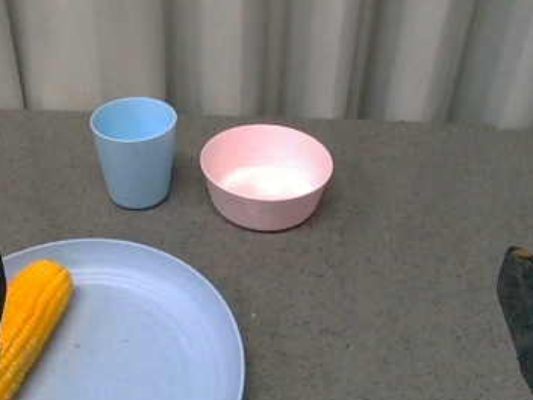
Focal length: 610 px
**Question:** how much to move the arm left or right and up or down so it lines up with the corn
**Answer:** Just 4.4 inches to the left and 9.3 inches down.

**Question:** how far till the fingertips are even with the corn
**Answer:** The corn is 8.9 inches ahead.

